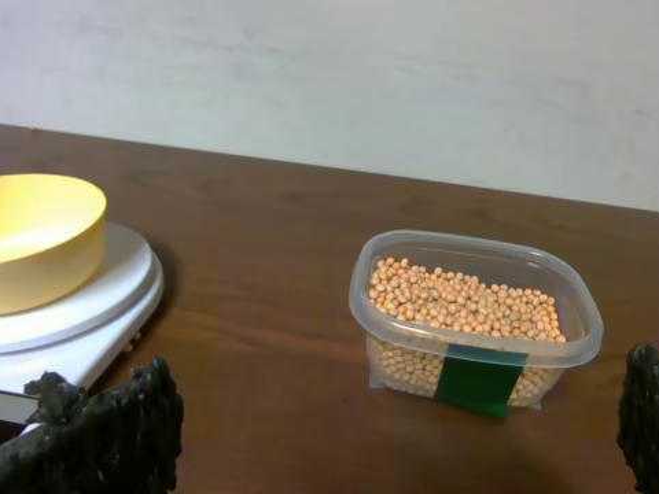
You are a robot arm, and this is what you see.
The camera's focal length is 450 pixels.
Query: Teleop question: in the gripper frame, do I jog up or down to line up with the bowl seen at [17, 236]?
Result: Down.
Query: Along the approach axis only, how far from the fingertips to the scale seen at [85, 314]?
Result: 163 mm.
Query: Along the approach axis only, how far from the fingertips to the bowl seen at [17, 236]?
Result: 220 mm.
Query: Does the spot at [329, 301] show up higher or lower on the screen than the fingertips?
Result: Higher.
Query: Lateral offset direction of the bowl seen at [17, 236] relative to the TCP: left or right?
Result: Left.
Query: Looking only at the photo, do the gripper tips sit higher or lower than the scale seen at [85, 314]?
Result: Lower.
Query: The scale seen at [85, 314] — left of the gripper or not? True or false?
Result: True.
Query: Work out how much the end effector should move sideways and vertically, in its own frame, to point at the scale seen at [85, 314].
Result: Left 193 mm / down 86 mm.
